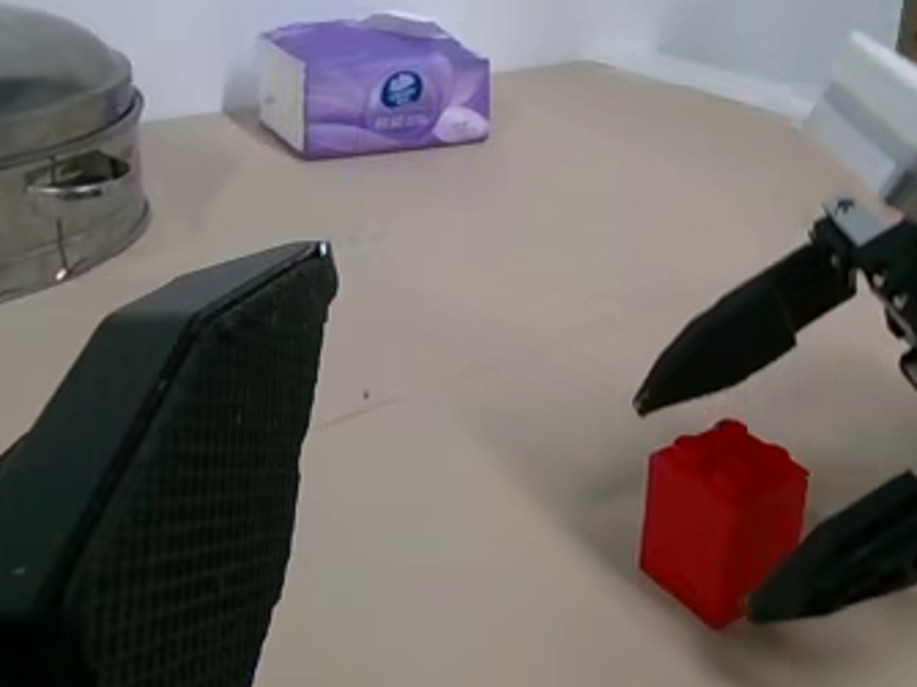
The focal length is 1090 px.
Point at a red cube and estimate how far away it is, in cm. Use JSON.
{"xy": [729, 494], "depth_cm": 27.1}
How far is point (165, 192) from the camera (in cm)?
57.2
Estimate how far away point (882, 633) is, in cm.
28.0
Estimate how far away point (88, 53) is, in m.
0.509
